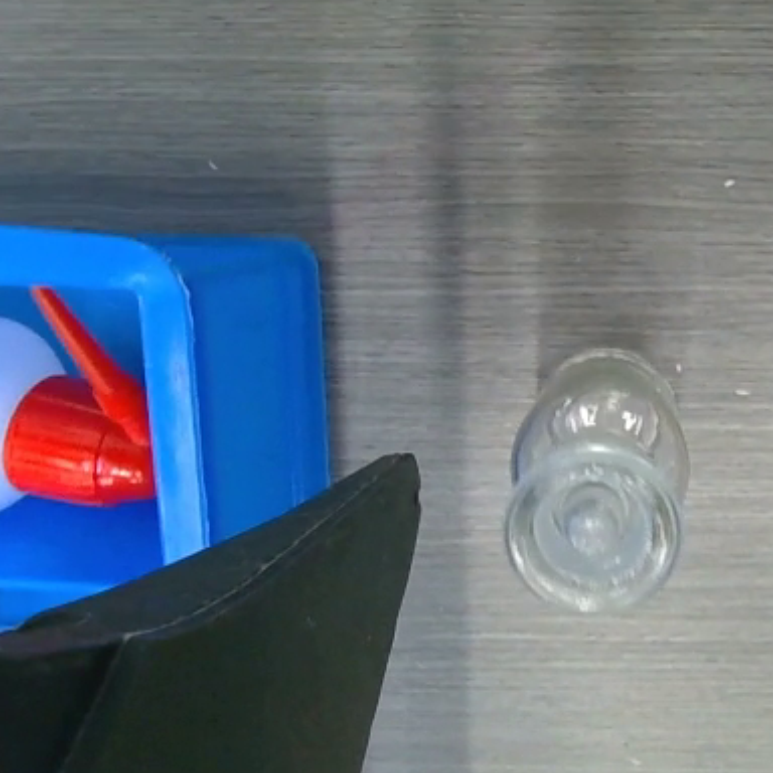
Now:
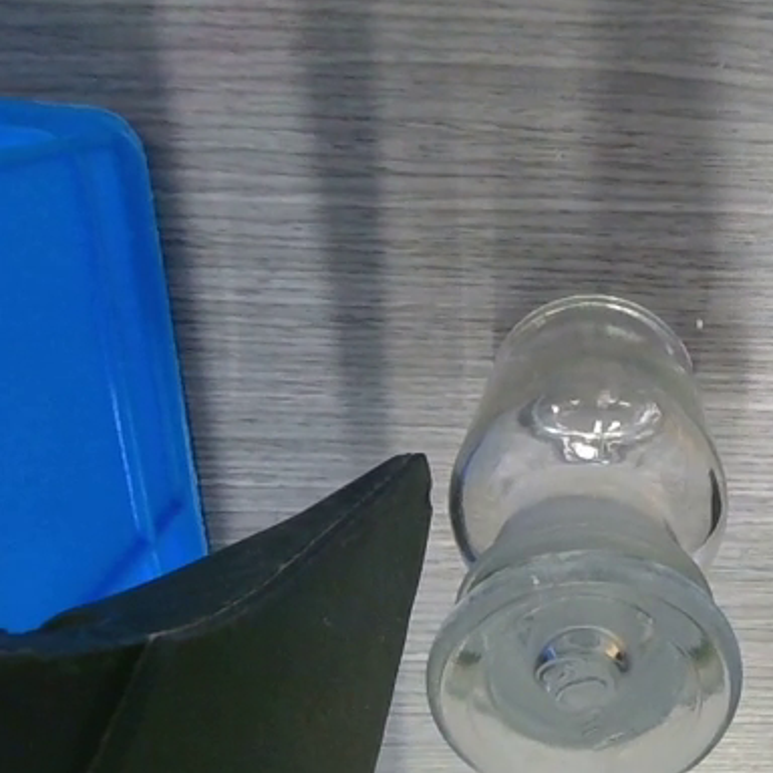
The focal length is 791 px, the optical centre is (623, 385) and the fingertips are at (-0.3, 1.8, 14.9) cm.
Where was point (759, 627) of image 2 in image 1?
[739, 606]
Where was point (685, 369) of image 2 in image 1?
[670, 400]
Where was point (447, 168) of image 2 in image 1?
[507, 268]
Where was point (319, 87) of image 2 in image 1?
[426, 221]
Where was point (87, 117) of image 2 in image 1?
[284, 244]
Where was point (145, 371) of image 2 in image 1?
[305, 412]
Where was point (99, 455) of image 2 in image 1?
[273, 472]
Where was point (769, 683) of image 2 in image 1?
[753, 657]
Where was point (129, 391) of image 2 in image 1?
[293, 426]
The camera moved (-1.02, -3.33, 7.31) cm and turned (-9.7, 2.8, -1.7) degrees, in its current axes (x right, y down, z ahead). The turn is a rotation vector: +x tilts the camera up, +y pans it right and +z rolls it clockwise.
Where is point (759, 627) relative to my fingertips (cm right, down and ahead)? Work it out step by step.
In image 1: (739, 606)
Lens distortion: small
Without the rotation = (739, 606) rotated by (9.7, -2.8, 1.7) degrees = (692, 469)
Parallax in y = 469 - 627 = -158 px
Pixels from centre = 469 - 385 = 84 px
Depth = (focal length × move down - pixels from centre × move ahead) / parallax = (791 × (-3.33) - 84 × 7.31) / (-158) = (-2634.03 - 614.04) / (-158) = -3248.07 / (-158) = 20.6 cm
Right of the camera = (x - centre x) × depth / focal length = (759 - 623) × 20.6 / 791 = 3.5 cm
Down from the camera = (y - centre y) × depth / focal length = (627 - 385) × 20.6 / 791 = 6.3 cm
Offset = (right, down, depth) - fingertips = (3.5, 6.3, 20.6) - (-0.3, 1.8, 14.9) = (3.8, 4.5, 5.7) cm
Would closing now pinch that exact spot? no
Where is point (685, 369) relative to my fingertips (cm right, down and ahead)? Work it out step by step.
In image 1: (670, 400)
Lens distortion: small
Without the rotation = (670, 400) rotated by (9.7, -2.8, 1.7) degrees = (633, 266)
Parallax in y = 266 - 369 = -103 px
Pixels from centre = 266 - 385 = -119 px
Depth = (focal length × move down - pixels from centre × move ahead) / parallax = (791 × (-3.33) - (-119) × 7.31) / (-103) = (-2634.03 - (-869.89)) / (-103) = -1764.14 / (-103) = 17.1 cm
Right of the camera = (x - centre x) × depth / focal length = (685 - 623) × 17.1 / 791 = 1.3 cm
Down from the camera = (y - centre y) × depth / focal length = (369 - 385) × 17.1 / 791 = -0.3 cm
Offset = (right, down, depth) - fingertips = (1.3, -0.3, 17.1) - (-0.3, 1.8, 14.9) = (1.6, -2.1, 2.2) cm
Would closing now pinch that exact spot? no
